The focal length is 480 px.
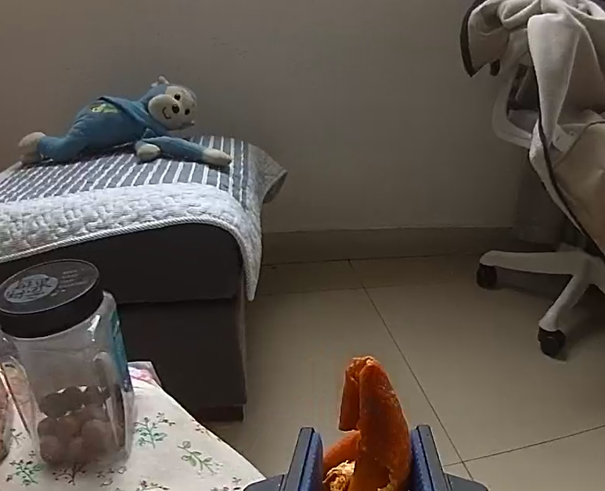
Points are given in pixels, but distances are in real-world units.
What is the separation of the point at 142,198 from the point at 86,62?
25.91 inches

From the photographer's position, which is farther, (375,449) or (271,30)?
(271,30)

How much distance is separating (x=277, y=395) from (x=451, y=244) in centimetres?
78.5

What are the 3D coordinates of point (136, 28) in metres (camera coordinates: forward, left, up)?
(1.035, 0.406, 0.531)

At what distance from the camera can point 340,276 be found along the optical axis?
4.131 ft

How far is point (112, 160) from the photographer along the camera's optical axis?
834 mm

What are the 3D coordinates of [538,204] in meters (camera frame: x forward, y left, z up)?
(1.309, -0.690, 0.141)

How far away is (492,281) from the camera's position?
1.211m

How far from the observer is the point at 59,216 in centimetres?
60.0

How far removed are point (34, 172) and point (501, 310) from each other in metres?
1.079

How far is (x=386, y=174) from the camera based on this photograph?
4.228ft

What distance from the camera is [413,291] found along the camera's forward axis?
1190 millimetres

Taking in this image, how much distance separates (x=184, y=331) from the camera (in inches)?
26.28

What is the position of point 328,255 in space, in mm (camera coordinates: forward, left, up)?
(1338, -71, -27)

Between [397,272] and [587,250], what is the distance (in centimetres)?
51.4

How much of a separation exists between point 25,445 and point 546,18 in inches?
39.85

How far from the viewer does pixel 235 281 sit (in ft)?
2.105

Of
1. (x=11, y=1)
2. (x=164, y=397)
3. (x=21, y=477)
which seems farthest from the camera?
(x=11, y=1)

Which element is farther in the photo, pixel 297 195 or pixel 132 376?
pixel 297 195

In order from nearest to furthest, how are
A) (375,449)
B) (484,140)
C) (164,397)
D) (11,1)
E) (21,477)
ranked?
1. (375,449)
2. (21,477)
3. (164,397)
4. (11,1)
5. (484,140)

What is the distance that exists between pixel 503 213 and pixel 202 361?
106.4 cm

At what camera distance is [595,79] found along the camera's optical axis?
781mm

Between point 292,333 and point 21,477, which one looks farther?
point 292,333
